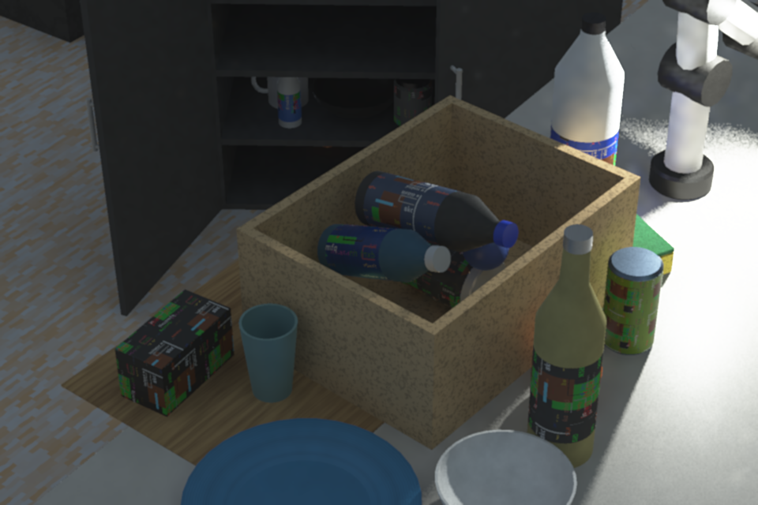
Range to the bottle @ (380, 252) in centimetres? A rough figure will do. Format: JSON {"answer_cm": 184}
The spot at (555, 261) is how far from the camera in centimetres? A rough figure will do. Format: JSON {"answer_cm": 184}
Please compute the straight-line distance between the spot at (210, 81) and the bottle @ (380, 252). [centimetres] A rough figure will do. Format: JSON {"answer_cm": 156}
Give me the direct distance from the box @ (174, 352) to the spot at (334, 468). [centimetres] A rough figure will do. Format: JSON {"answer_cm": 23}
Does the box @ (174, 352) sit beyond the 340 centimeters mark from the camera? Format: JSON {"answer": false}
